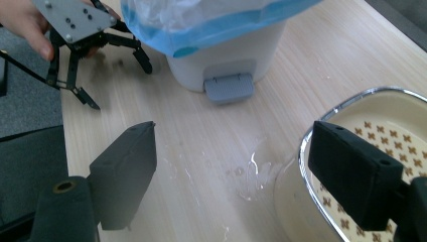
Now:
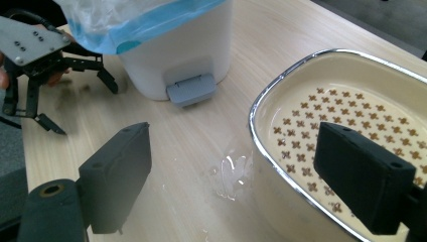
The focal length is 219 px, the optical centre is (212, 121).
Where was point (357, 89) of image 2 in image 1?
[406, 130]
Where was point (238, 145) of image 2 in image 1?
[266, 151]
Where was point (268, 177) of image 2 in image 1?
[304, 207]
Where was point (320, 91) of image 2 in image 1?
[367, 125]
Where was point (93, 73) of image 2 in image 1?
[128, 50]
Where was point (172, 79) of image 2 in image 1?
[212, 74]
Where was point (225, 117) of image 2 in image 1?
[256, 119]
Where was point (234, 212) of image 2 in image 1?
[253, 215]
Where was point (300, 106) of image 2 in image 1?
hidden
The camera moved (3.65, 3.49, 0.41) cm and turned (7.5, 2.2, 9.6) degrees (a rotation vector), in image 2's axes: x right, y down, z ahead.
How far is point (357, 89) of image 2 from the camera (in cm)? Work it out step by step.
Match in image 1: (406, 130)
Lens distortion: small
Without the rotation = (406, 130) rotated by (-7.5, -2.2, -9.6) degrees = (393, 127)
Shift in y = 127 - 89 = 38 px
Pixels from centre = 127 - 121 = 6 px
Depth = (focal length * move down - pixels from centre * move ahead) / shift = (219 * 3.49 - 6 * 0.41) / 38 = (764.31 - 2.46) / 38 = 761.85 / 38 = 20.0 cm
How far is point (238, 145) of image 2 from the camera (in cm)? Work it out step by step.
Match in image 1: (266, 151)
Lens distortion: small
Without the rotation = (266, 151) rotated by (-7.5, -2.2, -9.6) degrees = (265, 171)
Shift in x = 265 - 238 = 27 px
Pixels from centre = 265 - 212 = 53 px
Depth = (focal length * move right - pixels from centre * move ahead) / shift = (219 * 3.65 - 53 * 0.41) / 27 = (799.35 - 21.73) / 27 = 777.62 / 27 = 28.8 cm
